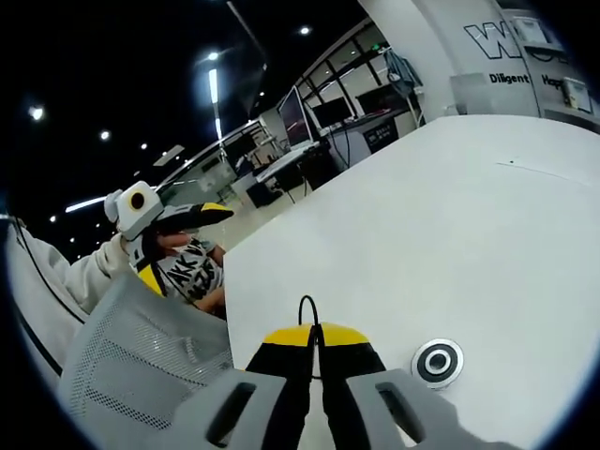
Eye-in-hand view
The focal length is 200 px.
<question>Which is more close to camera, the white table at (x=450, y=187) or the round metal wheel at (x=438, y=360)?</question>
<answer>The round metal wheel</answer>
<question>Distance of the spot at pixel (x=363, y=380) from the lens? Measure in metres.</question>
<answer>Approx. 0.049 m</answer>
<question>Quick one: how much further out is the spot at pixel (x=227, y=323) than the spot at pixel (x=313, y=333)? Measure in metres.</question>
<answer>Approx. 0.187 m</answer>
